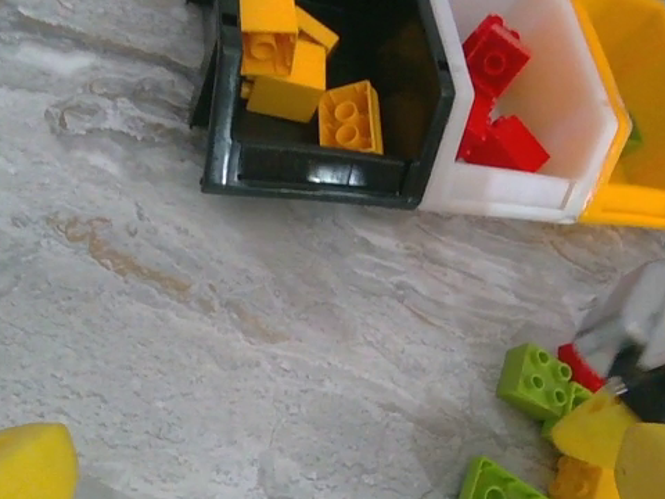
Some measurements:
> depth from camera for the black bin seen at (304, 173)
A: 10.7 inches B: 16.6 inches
A
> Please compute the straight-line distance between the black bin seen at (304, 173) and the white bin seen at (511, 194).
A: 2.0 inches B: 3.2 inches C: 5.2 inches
C
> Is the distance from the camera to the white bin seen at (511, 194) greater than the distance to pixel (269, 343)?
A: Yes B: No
A
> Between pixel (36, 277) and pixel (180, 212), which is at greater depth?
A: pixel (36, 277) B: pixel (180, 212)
B
